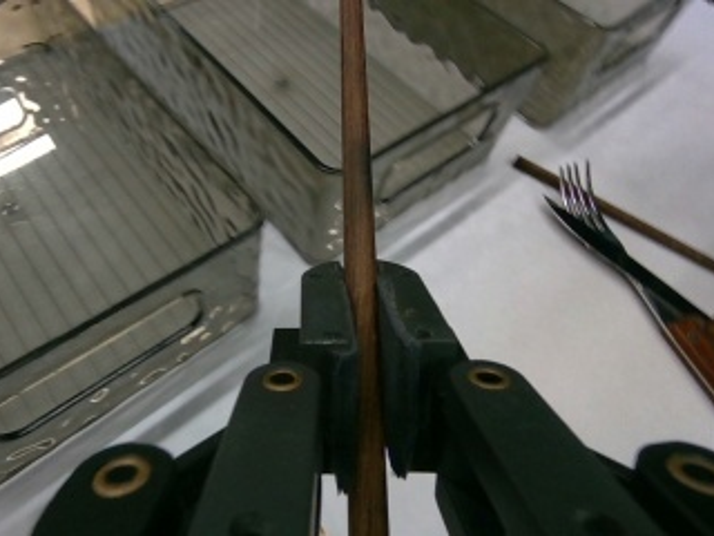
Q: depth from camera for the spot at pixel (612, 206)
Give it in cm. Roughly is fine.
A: From where the picture was taken, the spot at pixel (612, 206) is about 31 centimetres away.
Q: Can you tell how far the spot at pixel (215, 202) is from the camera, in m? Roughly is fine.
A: The range from the camera to the spot at pixel (215, 202) is 0.21 metres.
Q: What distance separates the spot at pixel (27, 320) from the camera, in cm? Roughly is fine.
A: In this image, the depth of the spot at pixel (27, 320) is roughly 22 centimetres.
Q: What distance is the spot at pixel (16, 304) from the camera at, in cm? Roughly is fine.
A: Along the camera's viewing axis, the spot at pixel (16, 304) is 22 centimetres out.
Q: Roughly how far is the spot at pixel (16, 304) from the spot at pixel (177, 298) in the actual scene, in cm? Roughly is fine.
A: The vector from the spot at pixel (16, 304) to the spot at pixel (177, 298) has a length of 11 centimetres.
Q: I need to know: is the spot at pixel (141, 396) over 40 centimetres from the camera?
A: nope
